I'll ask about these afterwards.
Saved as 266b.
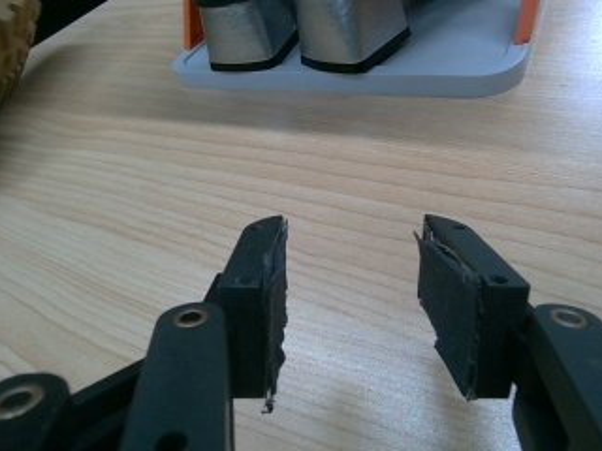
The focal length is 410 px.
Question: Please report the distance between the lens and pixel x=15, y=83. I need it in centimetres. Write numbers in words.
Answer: Thirty-nine centimetres

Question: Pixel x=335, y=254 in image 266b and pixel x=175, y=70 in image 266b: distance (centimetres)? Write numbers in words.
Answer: Twenty-one centimetres

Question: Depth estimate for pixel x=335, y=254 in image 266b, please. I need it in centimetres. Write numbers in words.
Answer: Sixteen centimetres

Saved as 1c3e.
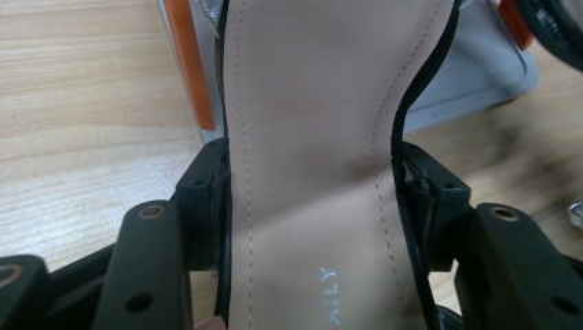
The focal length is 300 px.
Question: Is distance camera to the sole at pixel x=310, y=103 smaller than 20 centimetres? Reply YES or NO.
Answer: YES

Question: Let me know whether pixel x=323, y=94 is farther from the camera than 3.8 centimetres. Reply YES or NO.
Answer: YES

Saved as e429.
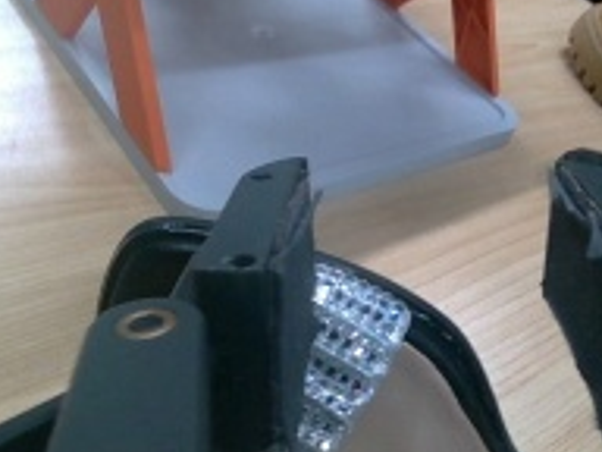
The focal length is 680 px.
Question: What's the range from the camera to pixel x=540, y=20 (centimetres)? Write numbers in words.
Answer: Fifty-eight centimetres

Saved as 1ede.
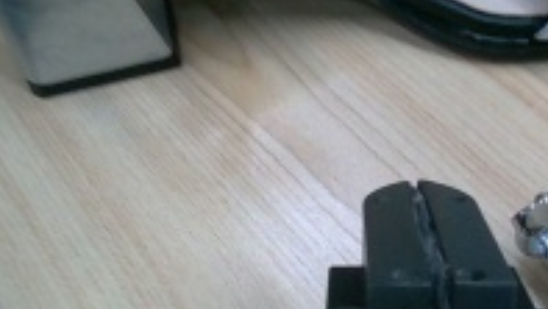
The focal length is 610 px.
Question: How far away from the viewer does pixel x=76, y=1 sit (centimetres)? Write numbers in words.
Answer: Eighteen centimetres

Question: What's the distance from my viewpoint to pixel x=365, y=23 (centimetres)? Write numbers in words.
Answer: Twenty-one centimetres

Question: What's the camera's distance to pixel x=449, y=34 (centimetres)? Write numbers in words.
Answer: Nineteen centimetres

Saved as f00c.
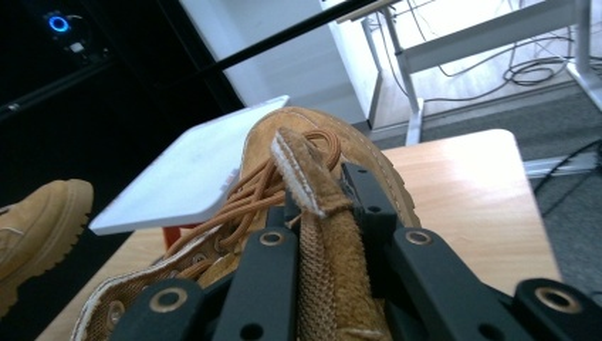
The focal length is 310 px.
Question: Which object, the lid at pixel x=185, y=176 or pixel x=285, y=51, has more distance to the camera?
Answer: Pixel x=285, y=51

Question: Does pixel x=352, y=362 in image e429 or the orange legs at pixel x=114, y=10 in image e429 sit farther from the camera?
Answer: The orange legs at pixel x=114, y=10 in image e429

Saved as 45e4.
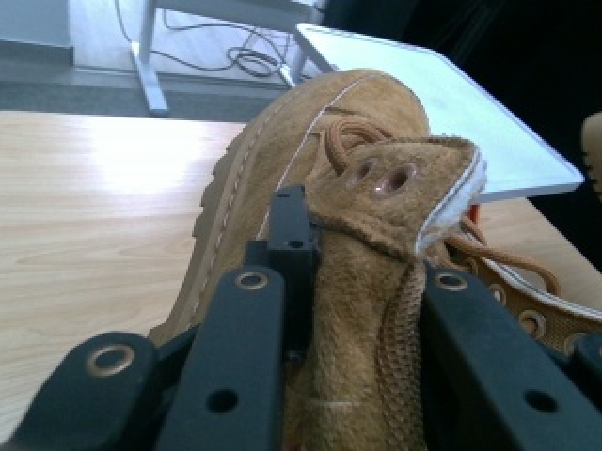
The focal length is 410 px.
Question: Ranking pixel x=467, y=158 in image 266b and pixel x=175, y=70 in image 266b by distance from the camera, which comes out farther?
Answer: Pixel x=175, y=70 in image 266b

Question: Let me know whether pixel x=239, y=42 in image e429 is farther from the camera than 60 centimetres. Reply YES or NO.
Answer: NO

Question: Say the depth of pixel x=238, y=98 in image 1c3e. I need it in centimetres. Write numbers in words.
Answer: Eight centimetres

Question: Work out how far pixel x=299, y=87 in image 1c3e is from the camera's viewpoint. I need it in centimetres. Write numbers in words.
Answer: Eight centimetres

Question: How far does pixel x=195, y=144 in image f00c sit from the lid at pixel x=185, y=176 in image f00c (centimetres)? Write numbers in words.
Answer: Eleven centimetres

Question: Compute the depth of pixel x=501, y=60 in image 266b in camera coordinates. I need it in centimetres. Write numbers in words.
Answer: Twenty centimetres

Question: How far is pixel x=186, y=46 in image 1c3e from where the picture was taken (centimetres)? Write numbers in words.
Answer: Twelve centimetres

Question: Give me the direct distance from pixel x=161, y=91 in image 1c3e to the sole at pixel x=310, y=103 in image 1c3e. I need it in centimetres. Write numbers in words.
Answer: Ten centimetres

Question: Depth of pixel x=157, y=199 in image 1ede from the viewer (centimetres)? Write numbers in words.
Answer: Eighteen centimetres

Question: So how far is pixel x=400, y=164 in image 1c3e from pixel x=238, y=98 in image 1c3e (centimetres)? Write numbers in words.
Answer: Five centimetres

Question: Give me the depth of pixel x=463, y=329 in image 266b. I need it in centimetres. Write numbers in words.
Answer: Eight centimetres

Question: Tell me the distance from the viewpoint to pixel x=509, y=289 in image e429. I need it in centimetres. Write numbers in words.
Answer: Thirty-three centimetres

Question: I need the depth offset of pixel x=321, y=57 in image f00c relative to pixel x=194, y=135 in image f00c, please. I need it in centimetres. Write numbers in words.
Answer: One hundred eighteen centimetres

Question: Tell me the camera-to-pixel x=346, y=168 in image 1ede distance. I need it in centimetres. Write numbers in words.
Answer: Eighteen centimetres

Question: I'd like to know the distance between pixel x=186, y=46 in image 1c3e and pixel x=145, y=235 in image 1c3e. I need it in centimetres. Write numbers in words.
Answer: Eight centimetres

